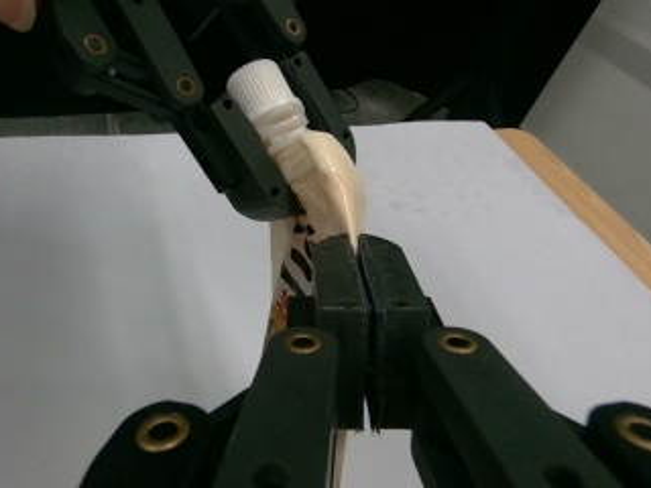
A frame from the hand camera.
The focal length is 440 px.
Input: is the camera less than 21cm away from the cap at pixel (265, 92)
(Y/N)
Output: Y.
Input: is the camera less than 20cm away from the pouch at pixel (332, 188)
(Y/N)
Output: Y.
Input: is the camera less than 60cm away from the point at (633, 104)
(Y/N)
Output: N.
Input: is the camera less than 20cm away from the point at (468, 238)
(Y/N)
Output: N.
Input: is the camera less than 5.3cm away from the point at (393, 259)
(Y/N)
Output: N.
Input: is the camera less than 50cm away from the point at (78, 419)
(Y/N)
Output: Y.
